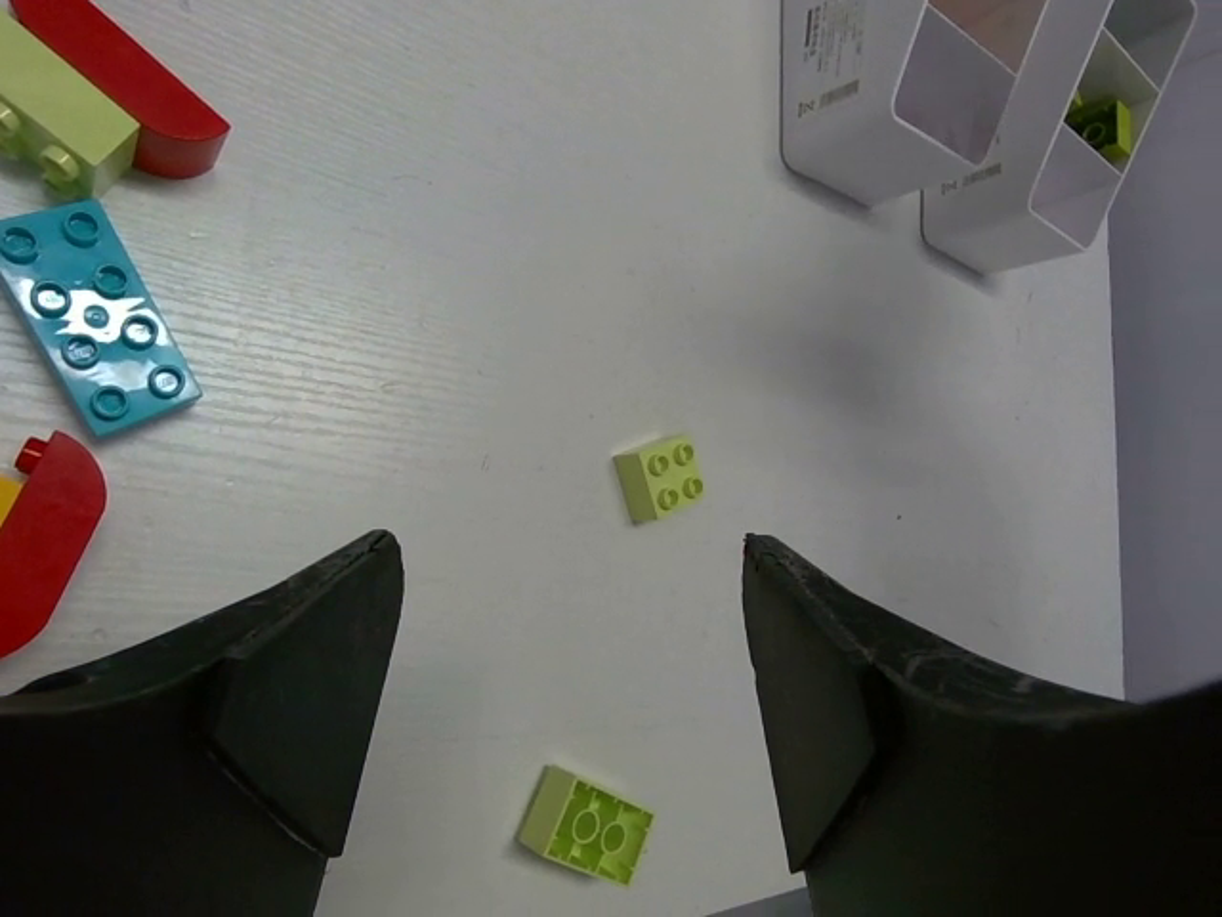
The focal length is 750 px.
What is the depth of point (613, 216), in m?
0.35
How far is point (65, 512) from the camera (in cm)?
19.8
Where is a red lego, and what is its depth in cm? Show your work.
Position in the image: (52, 514)
Edges: (53, 434), (53, 612)
Size in pixels = 612 - 434 = 178 px
Real size ≈ 4.7 cm
Depth = focal length · real size / size in pixels = 750 · 4.7 / 178 = 19.8 cm
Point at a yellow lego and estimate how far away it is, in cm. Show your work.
Position in the image: (659, 472)
Edges: (624, 491), (698, 467)
Size in pixels = √((698 - 624)² + (491 - 467)²) = 78 px
Real size ≈ 3.6 cm
Depth = focal length · real size / size in pixels = 750 · 3.6 / 78 = 34.6 cm
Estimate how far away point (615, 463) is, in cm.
34.4
